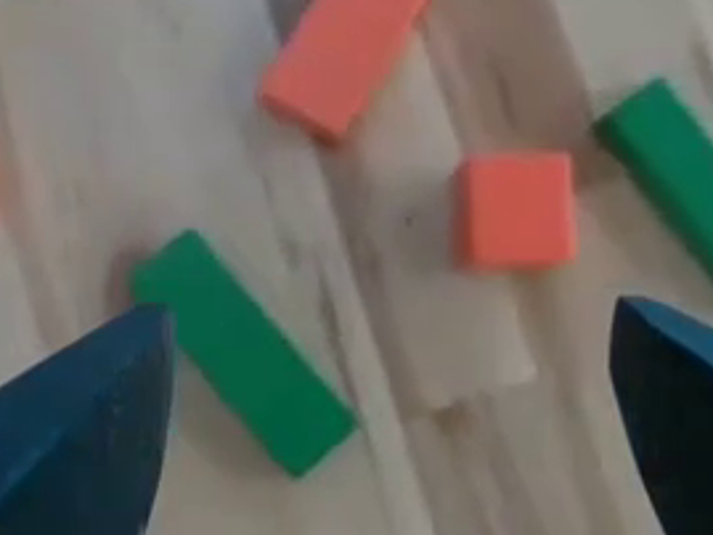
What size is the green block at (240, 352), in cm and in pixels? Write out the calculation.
Actual size ≈ 7.6 cm
Edge pixels: (157, 254), (326, 454)
Size in the image = sqrt((326 - 157)^2 + (454 - 254)^2) = 262 px
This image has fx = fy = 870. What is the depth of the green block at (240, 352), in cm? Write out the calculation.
Depth = focal length * actual size / size in the image = 870 * 7.6 / 262 = 25.2 cm
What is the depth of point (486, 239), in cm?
24.0
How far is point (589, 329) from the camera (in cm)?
26.7
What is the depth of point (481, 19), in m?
0.282
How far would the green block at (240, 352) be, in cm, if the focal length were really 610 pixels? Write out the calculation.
Depth = focal length * actual size / size in the image = 610 * 7.6 / 262 = 17.7 cm
